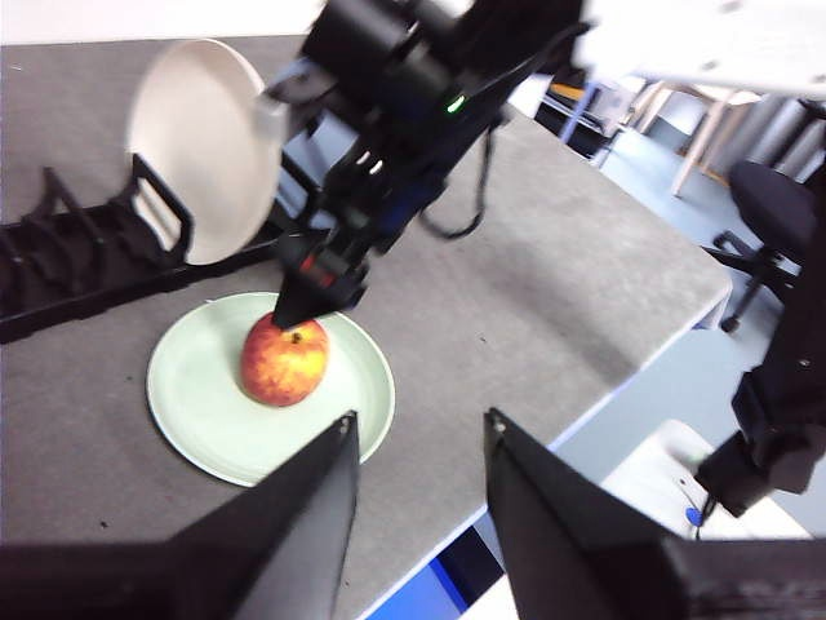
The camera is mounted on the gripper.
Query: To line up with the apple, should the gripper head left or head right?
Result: left
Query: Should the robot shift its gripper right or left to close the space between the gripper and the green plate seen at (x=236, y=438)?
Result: left
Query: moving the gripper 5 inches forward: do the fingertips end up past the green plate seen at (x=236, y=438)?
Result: No
